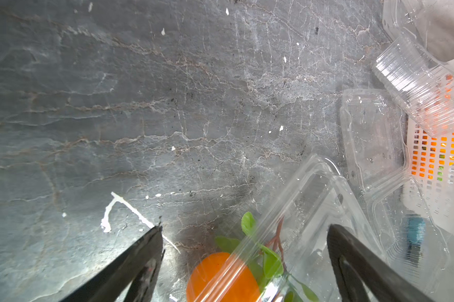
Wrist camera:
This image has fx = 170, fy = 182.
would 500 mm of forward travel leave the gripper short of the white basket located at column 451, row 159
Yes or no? No
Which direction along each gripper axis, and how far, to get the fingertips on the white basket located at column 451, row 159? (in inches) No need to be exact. You'd move 15 in to the right, 3 in down and 8 in forward.
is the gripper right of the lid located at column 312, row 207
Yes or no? No
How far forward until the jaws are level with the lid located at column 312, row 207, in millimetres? Close to 106 mm.
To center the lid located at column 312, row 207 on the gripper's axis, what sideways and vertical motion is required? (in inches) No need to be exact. The sideways and vertical offset from the gripper's axis to the lid located at column 312, row 207 is 3 in to the right and 4 in down.
